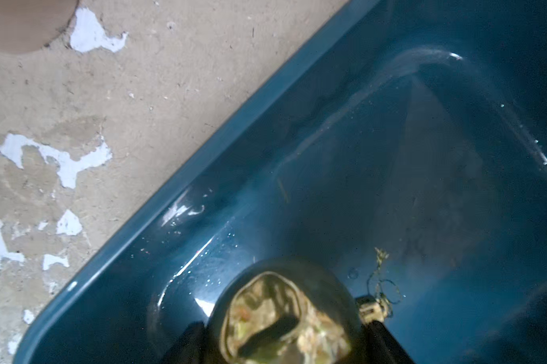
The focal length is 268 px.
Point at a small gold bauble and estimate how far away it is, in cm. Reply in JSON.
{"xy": [285, 356], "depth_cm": 7.4}
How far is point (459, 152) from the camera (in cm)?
13.3
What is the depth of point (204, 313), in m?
0.147
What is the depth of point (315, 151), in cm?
13.7
